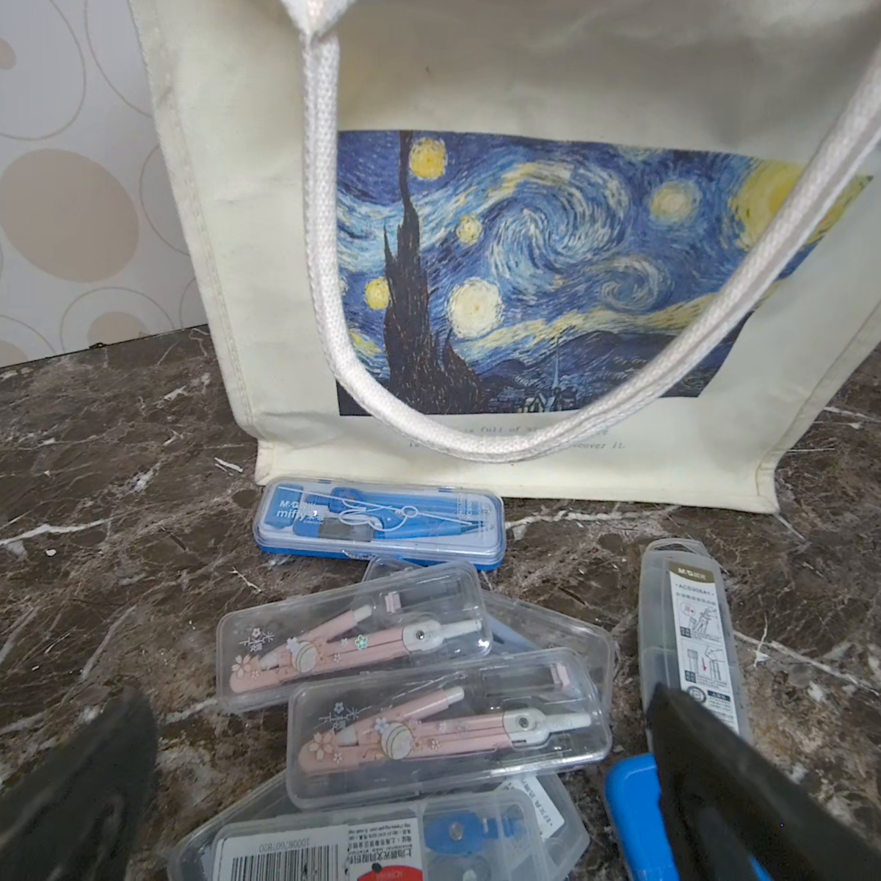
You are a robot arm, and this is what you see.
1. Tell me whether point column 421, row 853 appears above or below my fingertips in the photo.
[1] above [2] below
2
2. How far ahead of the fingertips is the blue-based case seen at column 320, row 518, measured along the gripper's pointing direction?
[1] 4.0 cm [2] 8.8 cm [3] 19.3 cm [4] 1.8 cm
3
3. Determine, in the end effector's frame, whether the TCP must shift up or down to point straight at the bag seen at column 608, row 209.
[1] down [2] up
2
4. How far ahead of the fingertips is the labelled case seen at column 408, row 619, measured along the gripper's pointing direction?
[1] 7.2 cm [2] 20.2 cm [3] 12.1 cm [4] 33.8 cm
3
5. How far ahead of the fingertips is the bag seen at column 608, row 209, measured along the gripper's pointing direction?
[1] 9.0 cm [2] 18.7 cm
2
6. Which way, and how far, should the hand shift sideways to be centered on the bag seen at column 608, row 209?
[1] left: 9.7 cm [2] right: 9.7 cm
2
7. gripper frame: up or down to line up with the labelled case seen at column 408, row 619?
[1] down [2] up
1
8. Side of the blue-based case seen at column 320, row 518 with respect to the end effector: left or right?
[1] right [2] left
2
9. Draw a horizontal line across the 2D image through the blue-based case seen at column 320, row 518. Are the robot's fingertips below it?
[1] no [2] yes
2
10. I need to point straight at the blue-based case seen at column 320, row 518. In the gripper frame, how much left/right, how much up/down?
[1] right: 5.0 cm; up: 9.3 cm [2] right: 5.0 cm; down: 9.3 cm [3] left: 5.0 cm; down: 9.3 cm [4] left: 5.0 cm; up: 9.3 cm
3
